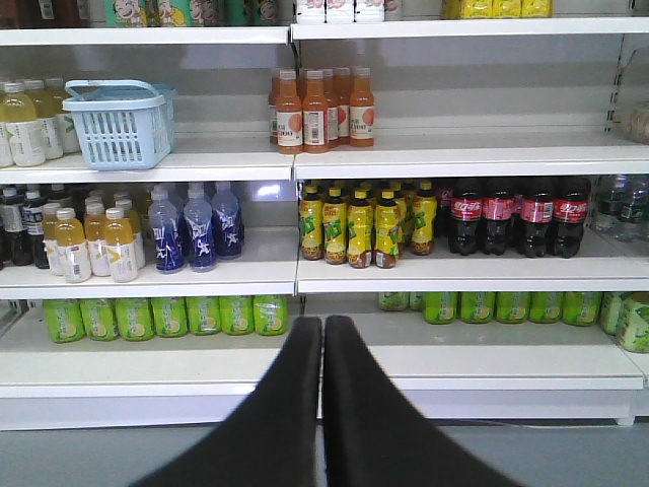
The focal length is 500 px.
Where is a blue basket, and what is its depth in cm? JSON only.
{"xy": [118, 126], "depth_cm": 108.3}
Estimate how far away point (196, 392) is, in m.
1.180
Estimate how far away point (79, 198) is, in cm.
133.6
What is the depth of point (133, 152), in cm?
111.1
